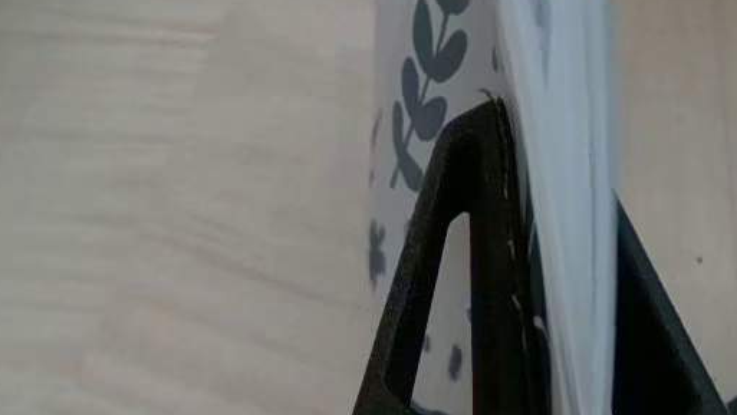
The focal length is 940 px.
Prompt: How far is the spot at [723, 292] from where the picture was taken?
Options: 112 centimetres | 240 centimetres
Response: 112 centimetres

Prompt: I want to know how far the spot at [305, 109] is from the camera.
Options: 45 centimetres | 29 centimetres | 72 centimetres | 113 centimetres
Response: 29 centimetres

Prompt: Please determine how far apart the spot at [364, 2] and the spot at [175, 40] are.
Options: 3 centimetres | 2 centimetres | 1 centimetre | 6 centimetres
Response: 6 centimetres

